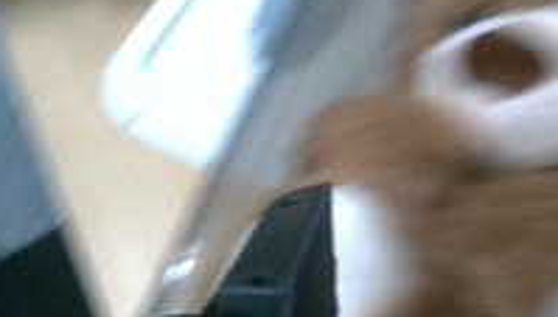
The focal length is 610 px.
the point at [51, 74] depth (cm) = 38
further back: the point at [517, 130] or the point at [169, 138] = point at [169, 138]
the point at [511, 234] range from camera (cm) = 15
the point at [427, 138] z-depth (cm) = 17
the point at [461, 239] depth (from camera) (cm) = 15
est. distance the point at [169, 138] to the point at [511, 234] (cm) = 22
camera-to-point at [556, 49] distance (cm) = 16
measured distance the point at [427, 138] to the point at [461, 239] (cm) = 3
